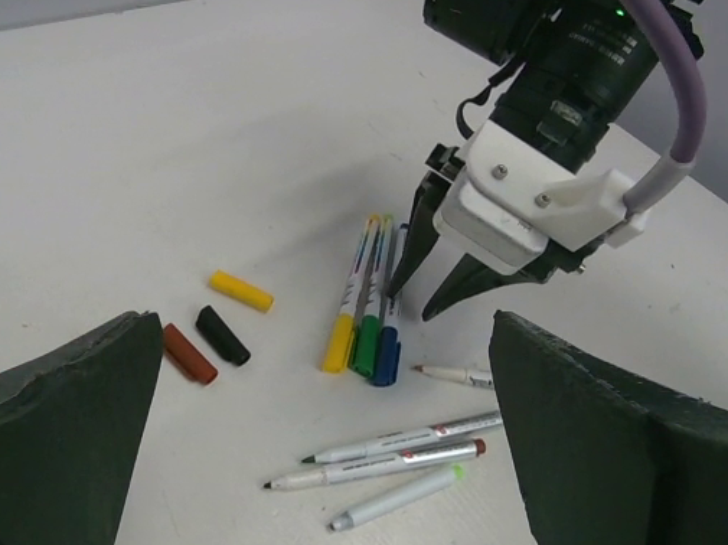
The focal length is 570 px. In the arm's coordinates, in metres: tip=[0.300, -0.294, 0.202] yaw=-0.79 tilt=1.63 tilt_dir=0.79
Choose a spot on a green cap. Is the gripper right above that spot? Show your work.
Green cap: at (368, 335)
Spot straight below the gripper: (239, 534)
Offset right in the image ≈ 0.067 m
Offset up in the image ≈ 0.121 m
Image right, in the arm's axes = (cos(yaw), sin(yaw)) = (cos(-0.79), sin(-0.79)) = (0.704, -0.710)
Image up, in the arm's axes = (-sin(yaw), cos(yaw)) = (0.710, 0.704)
Move = offset right × image right + offset up × image up = 0.067 × (0.704, -0.710) + 0.121 × (0.710, 0.704) = (0.133, 0.038) m
Target = tip + move = (0.300, -0.294) + (0.133, 0.038) = (0.433, -0.256) m
Distance to move = √(0.133² + 0.038²) = 0.138 m
Lined up (within 0.02 m)? 0.138 ≥ 0.02, so no
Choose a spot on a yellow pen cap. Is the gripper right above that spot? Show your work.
Yellow pen cap: at (224, 281)
Spot straight below the gripper: (239, 534)
Offset right in the image ≈ -0.028 m
Offset up in the image ≈ 0.146 m
Image right, in the arm's axes = (cos(yaw), sin(yaw)) = (cos(-0.79), sin(-0.79)) = (0.704, -0.710)
Image up, in the arm's axes = (-sin(yaw), cos(yaw)) = (0.710, 0.704)
Move = offset right × image right + offset up × image up = -0.028 × (0.704, -0.710) + 0.146 × (0.710, 0.704) = (0.084, 0.123) m
Target = tip + move = (0.300, -0.294) + (0.084, 0.123) = (0.384, -0.171) m
Distance to move = √(0.084² + 0.123²) = 0.149 m
Lined up (within 0.02 m)? 0.149 ≥ 0.02, so no
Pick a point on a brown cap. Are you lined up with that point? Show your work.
Brown cap: at (192, 361)
Spot straight below the gripper: (239, 534)
Offset right in the image ≈ -0.038 m
Offset up in the image ≈ 0.087 m
Image right, in the arm's axes = (cos(yaw), sin(yaw)) = (cos(-0.79), sin(-0.79)) = (0.704, -0.710)
Image up, in the arm's axes = (-sin(yaw), cos(yaw)) = (0.710, 0.704)
Move = offset right × image right + offset up × image up = -0.038 × (0.704, -0.710) + 0.087 × (0.710, 0.704) = (0.035, 0.088) m
Target = tip + move = (0.300, -0.294) + (0.035, 0.088) = (0.335, -0.206) m
Distance to move = √(0.035² + 0.088²) = 0.095 m
Lined up (within 0.02 m)? 0.095 ≥ 0.02, so no
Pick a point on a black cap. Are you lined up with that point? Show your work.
Black cap: at (214, 330)
Spot straight below the gripper: (239, 534)
Offset right in the image ≈ -0.029 m
Offset up in the image ≈ 0.109 m
Image right, in the arm's axes = (cos(yaw), sin(yaw)) = (cos(-0.79), sin(-0.79)) = (0.704, -0.710)
Image up, in the arm's axes = (-sin(yaw), cos(yaw)) = (0.710, 0.704)
Move = offset right × image right + offset up × image up = -0.029 × (0.704, -0.710) + 0.109 × (0.710, 0.704) = (0.057, 0.097) m
Target = tip + move = (0.300, -0.294) + (0.057, 0.097) = (0.357, -0.197) m
Distance to move = √(0.057² + 0.097²) = 0.113 m
Lined up (within 0.02 m)? 0.113 ≥ 0.02, so no
